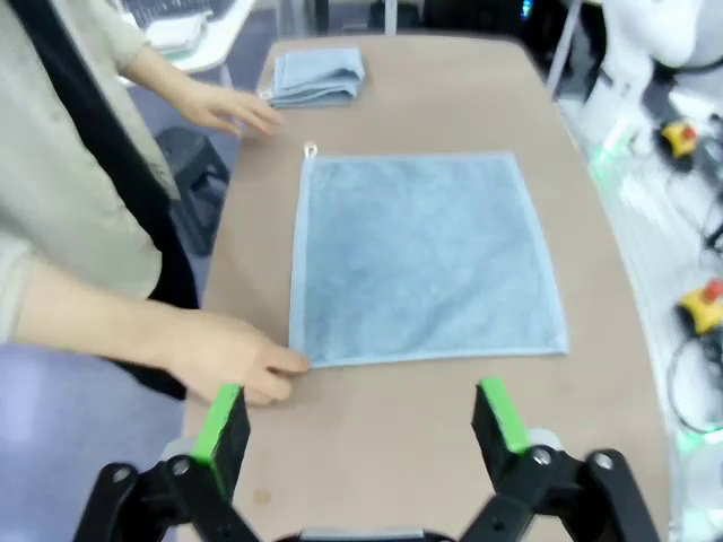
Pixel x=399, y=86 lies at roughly 0.729 m from the camera.
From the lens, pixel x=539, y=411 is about 0.426 m away.
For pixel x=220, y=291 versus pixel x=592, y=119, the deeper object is pixel x=592, y=119.
